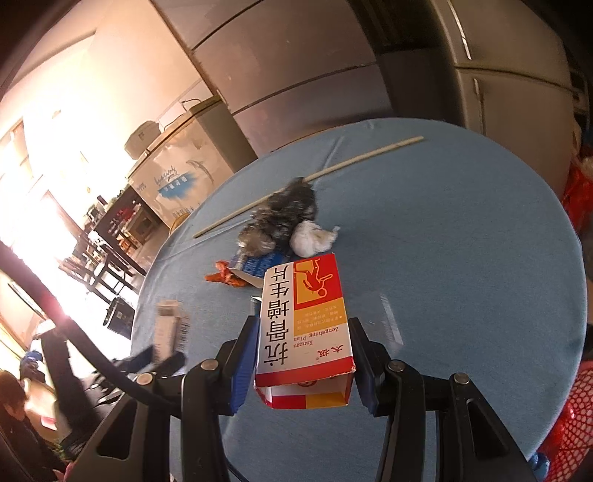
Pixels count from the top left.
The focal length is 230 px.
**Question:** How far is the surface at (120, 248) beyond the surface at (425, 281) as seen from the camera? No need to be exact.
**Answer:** approx. 166 cm

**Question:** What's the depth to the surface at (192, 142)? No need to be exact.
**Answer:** approx. 96 cm

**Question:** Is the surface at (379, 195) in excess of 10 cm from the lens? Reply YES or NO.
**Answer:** YES

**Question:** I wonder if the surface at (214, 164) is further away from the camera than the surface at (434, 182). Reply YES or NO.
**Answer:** YES

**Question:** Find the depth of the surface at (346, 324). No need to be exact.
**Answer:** approx. 10 cm

